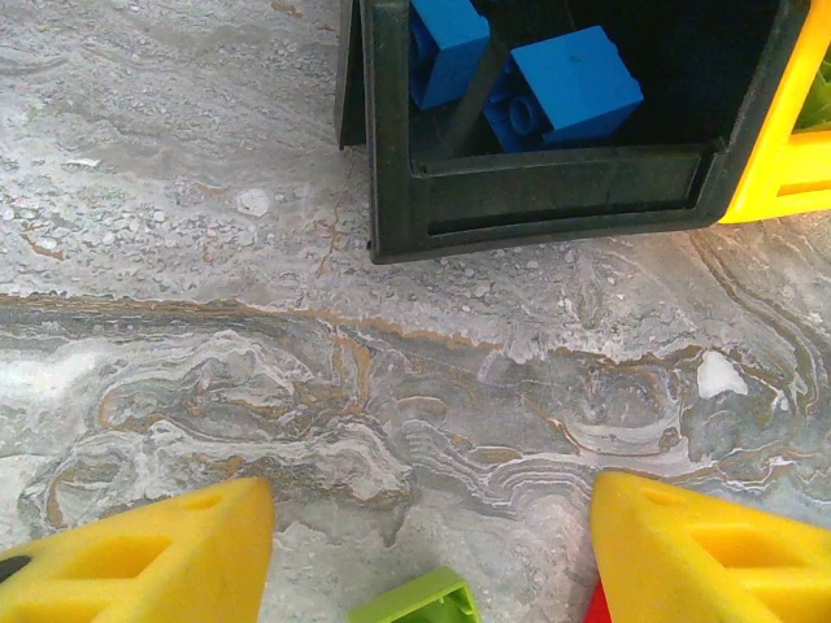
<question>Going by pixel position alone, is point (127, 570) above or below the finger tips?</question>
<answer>below</answer>
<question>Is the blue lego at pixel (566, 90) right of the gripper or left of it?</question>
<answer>right</answer>
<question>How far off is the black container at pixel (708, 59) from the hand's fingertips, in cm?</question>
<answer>15.6</answer>
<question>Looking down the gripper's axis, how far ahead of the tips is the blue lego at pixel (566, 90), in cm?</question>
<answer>11.4</answer>
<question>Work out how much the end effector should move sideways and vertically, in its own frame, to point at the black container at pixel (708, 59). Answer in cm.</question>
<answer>8.6 right, 7.5 up</answer>
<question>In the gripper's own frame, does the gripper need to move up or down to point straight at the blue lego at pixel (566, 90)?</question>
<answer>up</answer>
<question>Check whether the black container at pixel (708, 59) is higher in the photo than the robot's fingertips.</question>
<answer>yes</answer>
